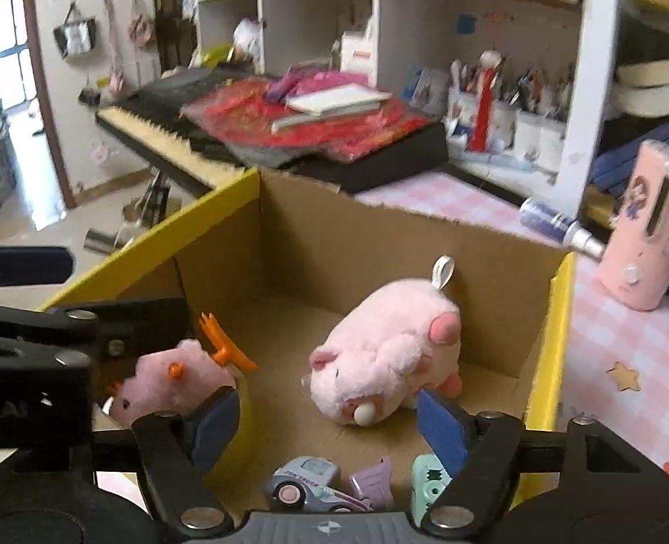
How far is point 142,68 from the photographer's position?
2.057 metres

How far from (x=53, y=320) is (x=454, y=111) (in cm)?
76.6

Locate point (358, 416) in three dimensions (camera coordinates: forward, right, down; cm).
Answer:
(23.8, 1.4, 8.4)

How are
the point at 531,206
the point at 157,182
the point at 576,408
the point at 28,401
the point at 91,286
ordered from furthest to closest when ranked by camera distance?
the point at 157,182, the point at 531,206, the point at 576,408, the point at 91,286, the point at 28,401

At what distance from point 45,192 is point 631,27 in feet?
10.061

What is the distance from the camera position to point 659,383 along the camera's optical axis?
0.283m

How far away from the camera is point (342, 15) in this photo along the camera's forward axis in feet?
3.244

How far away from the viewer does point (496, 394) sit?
281 mm

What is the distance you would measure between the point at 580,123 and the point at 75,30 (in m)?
2.343

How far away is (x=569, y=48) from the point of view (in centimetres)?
60.2

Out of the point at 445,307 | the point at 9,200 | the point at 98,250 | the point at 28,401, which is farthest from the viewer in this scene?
the point at 9,200

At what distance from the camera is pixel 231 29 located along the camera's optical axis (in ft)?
3.813

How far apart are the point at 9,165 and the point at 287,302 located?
3.437 m

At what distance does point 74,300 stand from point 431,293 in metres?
0.206

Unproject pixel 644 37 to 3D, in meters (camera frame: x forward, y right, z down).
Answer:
(0.370, 0.396, -0.306)

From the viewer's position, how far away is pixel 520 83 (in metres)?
0.622

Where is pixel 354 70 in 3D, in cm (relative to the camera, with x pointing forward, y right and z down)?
(77.7, 4.0, -39.9)

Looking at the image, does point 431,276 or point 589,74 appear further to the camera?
point 589,74

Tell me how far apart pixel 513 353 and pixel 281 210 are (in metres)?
0.201

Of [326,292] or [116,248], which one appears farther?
[116,248]

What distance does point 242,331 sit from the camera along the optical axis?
0.333 metres

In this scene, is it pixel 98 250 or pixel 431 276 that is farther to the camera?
pixel 98 250

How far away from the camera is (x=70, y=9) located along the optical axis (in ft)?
5.300
